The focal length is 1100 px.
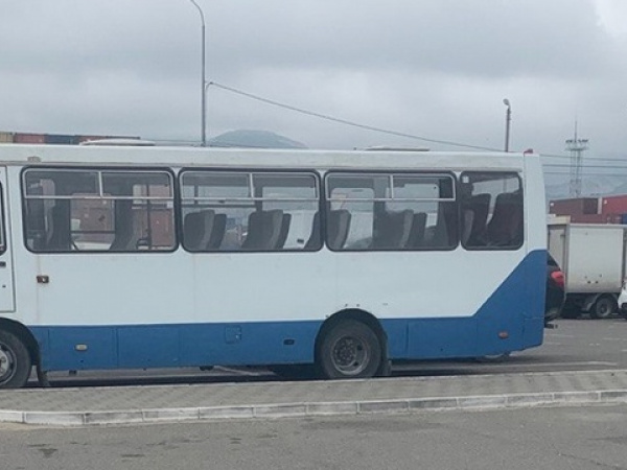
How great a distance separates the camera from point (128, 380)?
15.3 meters

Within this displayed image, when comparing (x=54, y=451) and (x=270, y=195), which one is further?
(x=270, y=195)

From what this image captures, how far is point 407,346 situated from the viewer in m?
14.4

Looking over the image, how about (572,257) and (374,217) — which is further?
(572,257)

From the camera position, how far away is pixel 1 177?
12948 mm

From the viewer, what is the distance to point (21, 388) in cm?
1298

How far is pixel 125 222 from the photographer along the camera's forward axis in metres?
13.4

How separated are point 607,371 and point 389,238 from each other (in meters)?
3.63

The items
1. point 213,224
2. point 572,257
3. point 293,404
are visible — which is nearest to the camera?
point 293,404

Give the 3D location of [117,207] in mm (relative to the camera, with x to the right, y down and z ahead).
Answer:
(-2378, -336, 13358)

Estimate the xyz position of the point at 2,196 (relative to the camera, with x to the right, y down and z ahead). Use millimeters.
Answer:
(-3648, -448, 12932)

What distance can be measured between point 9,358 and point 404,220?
5.29 metres

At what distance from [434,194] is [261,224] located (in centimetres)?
243

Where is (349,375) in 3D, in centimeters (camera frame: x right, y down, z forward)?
(47, 183, 1428)

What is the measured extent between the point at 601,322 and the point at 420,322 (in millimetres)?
18753

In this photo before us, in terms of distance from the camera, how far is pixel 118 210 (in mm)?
13358

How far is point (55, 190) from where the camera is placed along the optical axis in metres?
13.2

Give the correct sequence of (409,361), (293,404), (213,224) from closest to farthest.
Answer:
(293,404) → (213,224) → (409,361)

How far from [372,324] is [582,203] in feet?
191

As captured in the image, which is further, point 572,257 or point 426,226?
point 572,257

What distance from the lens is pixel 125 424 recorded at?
1095 centimetres

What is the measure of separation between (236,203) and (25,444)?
478cm

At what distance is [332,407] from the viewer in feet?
38.4
